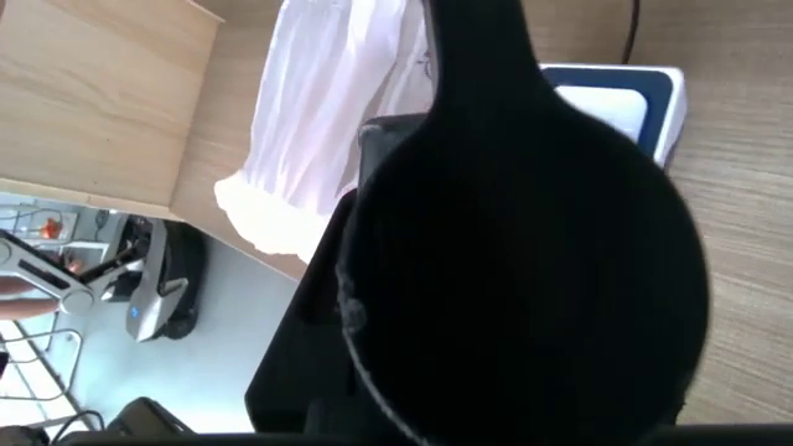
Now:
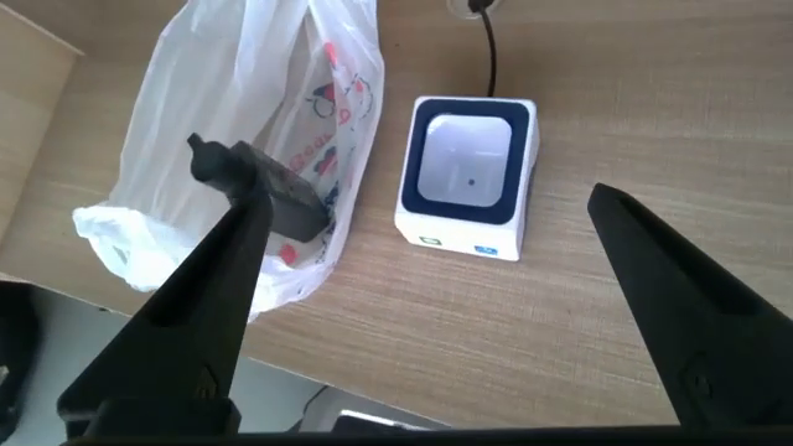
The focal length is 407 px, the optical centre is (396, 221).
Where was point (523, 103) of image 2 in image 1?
[666, 71]
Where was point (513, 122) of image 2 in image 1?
[650, 96]
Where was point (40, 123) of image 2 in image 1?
[195, 88]
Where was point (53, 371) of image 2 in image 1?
[217, 285]
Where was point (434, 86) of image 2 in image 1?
[560, 41]
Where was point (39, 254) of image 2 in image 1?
[198, 202]
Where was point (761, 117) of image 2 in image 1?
out of view
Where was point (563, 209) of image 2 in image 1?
[708, 196]
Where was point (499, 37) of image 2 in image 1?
out of view
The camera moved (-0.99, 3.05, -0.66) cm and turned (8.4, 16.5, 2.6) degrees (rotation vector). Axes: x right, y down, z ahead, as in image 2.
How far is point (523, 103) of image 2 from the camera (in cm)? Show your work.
In image 1: (666, 71)
Lens distortion: small
Corrected for the turn = (666, 71) rotated by (-8.4, -16.5, -2.6) degrees = (510, 142)
Parallax in y = 142 - 103 = 39 px
Pixels from centre = 142 - 221 = -79 px
Depth = (focal length × move down - pixels from centre × move ahead) / parallax = (407 × 3.05 - (-79) × (-0.66)) / 39 = (1241.35 - 52.14) / 39 = 1189.21 / 39 = 30.5 cm
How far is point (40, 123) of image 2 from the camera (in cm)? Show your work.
In image 1: (195, 88)
Lens distortion: small
Corrected for the turn = (195, 88) rotated by (-8.4, -16.5, -2.6) degrees = (26, 144)
Parallax in y = 144 - 123 = 21 px
Pixels from centre = 144 - 221 = -77 px
Depth = (focal length × move down - pixels from centre × move ahead) / parallax = (407 × 3.05 - (-77) × (-0.66)) / 21 = (1241.35 - 50.82) / 21 = 1190.53 / 21 = 56.7 cm
